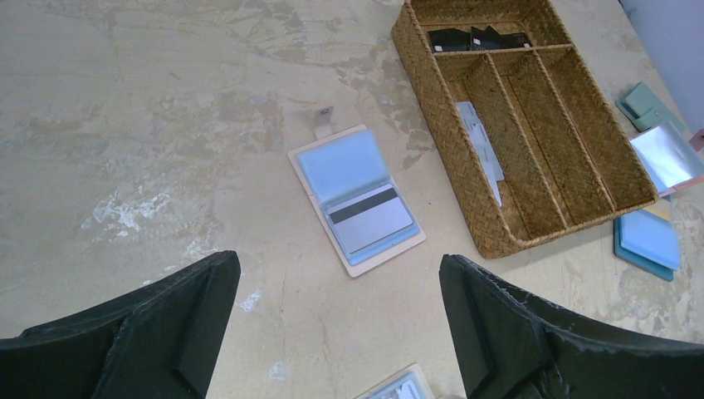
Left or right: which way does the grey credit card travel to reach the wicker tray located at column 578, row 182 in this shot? Right
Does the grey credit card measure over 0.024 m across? Yes
